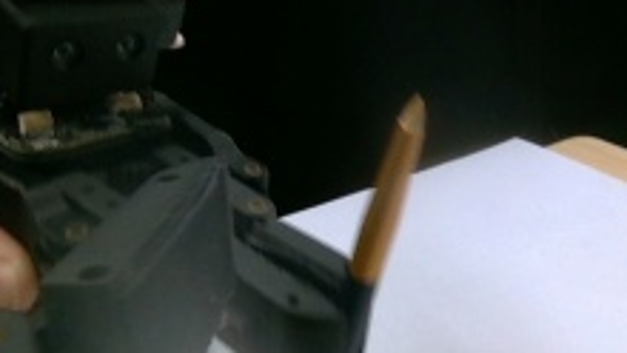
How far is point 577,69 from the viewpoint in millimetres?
1462

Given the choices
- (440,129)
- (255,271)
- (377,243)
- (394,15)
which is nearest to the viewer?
(377,243)

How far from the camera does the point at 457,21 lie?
1481 mm

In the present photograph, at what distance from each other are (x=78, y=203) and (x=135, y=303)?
3.88 inches

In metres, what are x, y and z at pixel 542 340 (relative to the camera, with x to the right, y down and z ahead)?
(0.147, 0.105, 0.383)

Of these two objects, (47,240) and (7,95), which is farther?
(7,95)

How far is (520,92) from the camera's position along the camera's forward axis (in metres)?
1.63

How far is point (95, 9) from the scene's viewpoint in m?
0.19

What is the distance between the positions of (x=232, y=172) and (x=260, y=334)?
0.07 metres

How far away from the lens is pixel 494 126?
1635 mm

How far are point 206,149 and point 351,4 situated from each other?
4.002ft

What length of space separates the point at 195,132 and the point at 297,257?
0.07 meters

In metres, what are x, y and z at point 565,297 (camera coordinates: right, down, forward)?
(0.176, 0.085, 0.414)

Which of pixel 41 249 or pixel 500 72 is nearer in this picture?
pixel 41 249

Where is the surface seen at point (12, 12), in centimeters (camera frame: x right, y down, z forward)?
(-7.8, -4.4, 17.4)

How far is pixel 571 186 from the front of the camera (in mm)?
557

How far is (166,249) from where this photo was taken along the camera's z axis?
0.08 metres

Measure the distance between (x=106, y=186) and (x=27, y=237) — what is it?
34 mm

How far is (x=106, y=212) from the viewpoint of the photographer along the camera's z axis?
0.542ft

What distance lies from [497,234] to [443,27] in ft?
3.50

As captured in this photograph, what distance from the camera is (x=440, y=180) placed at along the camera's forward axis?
0.61 m

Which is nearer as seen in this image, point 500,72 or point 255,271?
point 255,271

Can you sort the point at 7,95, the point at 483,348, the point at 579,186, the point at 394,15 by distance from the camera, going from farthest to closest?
the point at 394,15, the point at 579,186, the point at 483,348, the point at 7,95
